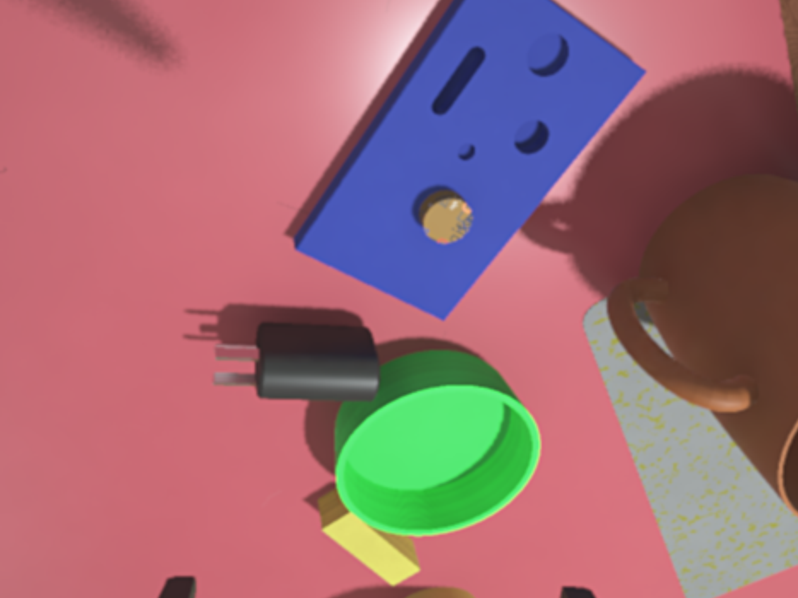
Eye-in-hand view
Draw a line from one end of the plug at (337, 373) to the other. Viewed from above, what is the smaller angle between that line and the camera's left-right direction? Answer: 11 deg
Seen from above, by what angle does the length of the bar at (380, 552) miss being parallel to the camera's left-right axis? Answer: 56 deg
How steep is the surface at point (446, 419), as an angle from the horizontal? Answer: 0 deg
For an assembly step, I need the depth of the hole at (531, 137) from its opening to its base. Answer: 7 millimetres
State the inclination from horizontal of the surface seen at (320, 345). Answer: 89 deg
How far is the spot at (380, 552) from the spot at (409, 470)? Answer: 47 millimetres
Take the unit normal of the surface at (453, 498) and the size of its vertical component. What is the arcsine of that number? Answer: 7 deg
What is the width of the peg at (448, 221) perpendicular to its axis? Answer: 19 millimetres
